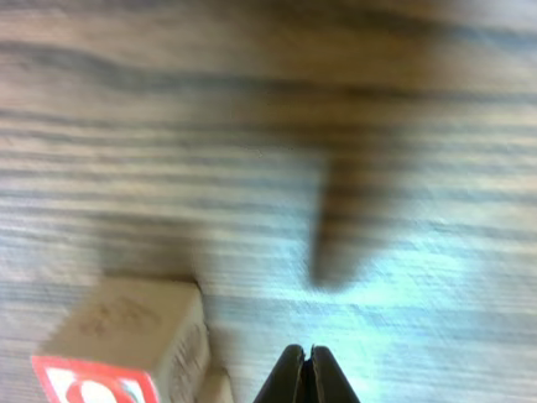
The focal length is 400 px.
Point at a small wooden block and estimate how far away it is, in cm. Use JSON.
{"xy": [120, 362], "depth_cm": 9.0}
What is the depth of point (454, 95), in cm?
7.6
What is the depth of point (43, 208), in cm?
10.4
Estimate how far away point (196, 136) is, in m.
0.09
